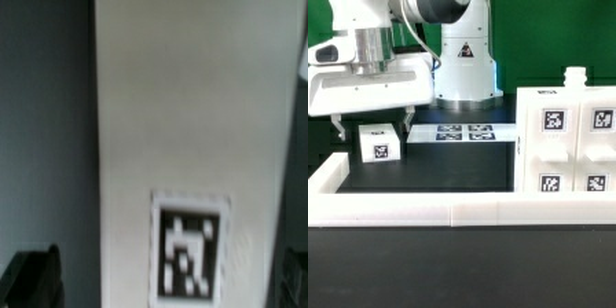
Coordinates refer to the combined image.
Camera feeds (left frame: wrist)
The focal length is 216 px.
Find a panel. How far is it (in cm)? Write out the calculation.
Location: (186, 124)
Edges: (101, 153), (285, 153)
Apparent span = 285 - 101 = 184 px
Real span: about 6.0 cm
Distance from the camera = focal length * real span / apparent span = 216 * 6.0 / 184 = 7.0 cm
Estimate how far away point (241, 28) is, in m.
0.07
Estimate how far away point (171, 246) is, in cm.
7.6
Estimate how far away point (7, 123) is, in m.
0.10
